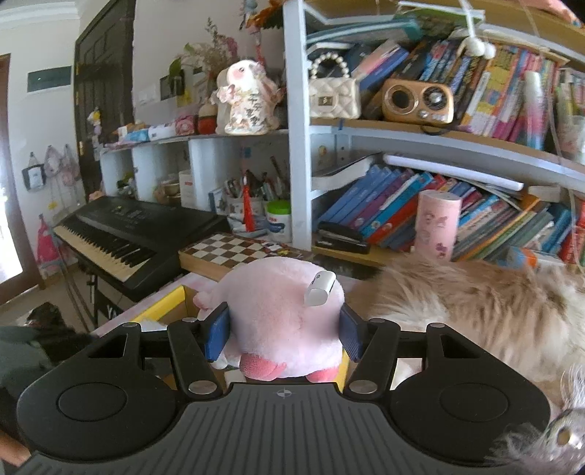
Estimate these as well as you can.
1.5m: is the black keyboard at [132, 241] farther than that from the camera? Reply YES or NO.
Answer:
NO
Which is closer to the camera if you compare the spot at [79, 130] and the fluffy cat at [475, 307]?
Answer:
the fluffy cat at [475, 307]
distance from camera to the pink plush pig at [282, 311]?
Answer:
11.1cm
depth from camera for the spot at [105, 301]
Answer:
109.0cm
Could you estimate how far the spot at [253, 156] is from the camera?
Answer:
93.7cm
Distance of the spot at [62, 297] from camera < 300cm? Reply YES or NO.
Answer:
YES
